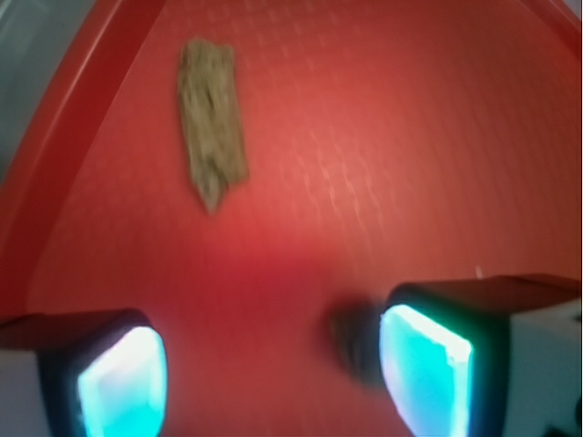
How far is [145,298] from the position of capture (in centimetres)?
12.0

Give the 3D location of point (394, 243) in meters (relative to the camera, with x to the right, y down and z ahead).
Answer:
(0.050, 0.009, 0.127)

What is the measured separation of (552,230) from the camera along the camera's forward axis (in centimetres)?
12.9

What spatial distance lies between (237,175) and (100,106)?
6.3cm

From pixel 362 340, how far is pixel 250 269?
55 millimetres

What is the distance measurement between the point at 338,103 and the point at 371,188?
0.124ft

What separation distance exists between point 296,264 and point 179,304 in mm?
50

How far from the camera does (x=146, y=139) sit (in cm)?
12.0

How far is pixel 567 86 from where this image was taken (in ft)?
0.420

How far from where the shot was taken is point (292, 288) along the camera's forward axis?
124 mm

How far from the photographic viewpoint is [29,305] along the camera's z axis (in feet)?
0.387

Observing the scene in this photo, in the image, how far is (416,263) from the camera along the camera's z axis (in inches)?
5.00

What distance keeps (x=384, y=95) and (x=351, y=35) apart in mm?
29

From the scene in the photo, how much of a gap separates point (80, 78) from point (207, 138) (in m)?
0.055

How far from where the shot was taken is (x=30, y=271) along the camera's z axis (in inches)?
4.58

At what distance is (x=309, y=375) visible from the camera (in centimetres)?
12.5

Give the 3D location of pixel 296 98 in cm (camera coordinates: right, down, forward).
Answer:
(0.8, -5.1, 12.3)

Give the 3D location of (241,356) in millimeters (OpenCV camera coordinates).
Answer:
(-15, 55, 123)
